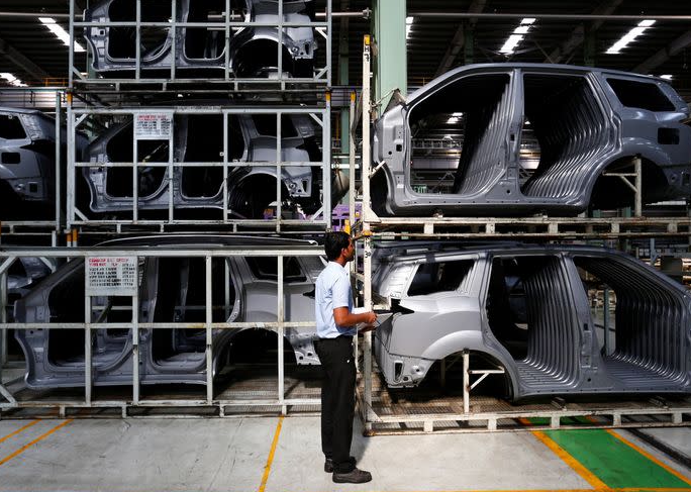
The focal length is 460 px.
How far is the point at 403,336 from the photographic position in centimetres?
385

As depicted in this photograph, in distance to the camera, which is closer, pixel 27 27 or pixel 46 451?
pixel 46 451

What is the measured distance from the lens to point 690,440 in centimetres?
383

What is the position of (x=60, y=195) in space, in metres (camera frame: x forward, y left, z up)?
(5.82, 3.58, 0.63)

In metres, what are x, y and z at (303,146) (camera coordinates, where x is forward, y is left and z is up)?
(5.50, 0.50, 1.18)

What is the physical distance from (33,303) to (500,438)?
4316 millimetres

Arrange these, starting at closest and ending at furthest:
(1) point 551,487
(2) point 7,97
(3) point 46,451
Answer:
1. (1) point 551,487
2. (3) point 46,451
3. (2) point 7,97

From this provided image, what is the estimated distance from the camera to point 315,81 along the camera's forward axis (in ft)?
17.8

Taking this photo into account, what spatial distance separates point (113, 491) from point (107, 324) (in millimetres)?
1479

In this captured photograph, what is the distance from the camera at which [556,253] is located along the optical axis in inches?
163

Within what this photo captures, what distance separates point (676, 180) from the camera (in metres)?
4.28

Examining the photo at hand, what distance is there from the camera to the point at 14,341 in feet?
22.8

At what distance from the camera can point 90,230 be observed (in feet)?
18.5

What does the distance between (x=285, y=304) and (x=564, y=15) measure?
9.72m

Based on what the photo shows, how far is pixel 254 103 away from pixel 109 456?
12.8ft

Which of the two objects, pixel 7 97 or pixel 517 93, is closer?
pixel 517 93

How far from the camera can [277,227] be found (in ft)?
17.5

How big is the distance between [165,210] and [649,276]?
17.0 feet

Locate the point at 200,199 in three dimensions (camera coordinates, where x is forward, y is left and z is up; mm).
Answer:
(5393, 1686, 542)

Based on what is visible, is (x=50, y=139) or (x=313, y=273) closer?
(x=313, y=273)

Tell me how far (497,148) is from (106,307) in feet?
13.4

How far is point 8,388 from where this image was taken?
5.23 m

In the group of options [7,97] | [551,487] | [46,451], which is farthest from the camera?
[7,97]
